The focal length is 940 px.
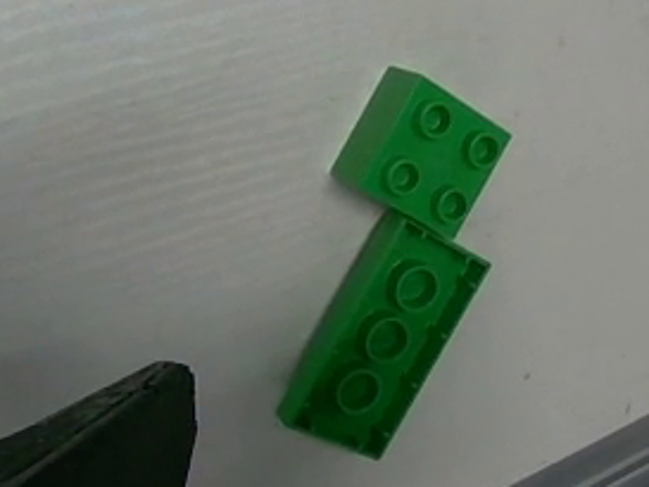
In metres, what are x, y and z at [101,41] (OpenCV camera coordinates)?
(-0.048, -0.044, 0.218)

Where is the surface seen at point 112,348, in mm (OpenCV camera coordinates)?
(-51, 26, 238)

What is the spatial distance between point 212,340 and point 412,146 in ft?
0.235

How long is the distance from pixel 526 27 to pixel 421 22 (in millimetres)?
32

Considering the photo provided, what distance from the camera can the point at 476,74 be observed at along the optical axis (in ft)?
0.826

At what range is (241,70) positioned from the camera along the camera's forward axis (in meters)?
0.230

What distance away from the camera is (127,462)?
0.127m

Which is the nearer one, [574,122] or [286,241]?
[286,241]

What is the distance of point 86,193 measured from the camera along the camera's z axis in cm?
22.6

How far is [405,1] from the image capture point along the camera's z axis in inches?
9.43

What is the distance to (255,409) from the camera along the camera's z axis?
256mm

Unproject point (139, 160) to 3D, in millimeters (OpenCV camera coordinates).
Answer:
(-42, -19, 228)

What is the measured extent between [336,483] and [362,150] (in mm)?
100

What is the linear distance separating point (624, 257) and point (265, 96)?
0.419 ft

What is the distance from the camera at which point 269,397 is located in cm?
25.6

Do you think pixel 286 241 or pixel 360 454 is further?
pixel 360 454

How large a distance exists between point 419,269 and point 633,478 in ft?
0.440

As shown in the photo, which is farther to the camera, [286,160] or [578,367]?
[578,367]

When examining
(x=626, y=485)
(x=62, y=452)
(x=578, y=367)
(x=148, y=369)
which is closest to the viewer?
(x=62, y=452)

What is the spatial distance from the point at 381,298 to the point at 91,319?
0.238ft

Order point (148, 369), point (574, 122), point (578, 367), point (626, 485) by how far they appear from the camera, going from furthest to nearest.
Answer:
point (626, 485), point (578, 367), point (574, 122), point (148, 369)

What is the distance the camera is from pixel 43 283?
0.228m

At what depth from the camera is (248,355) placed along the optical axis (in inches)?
9.86
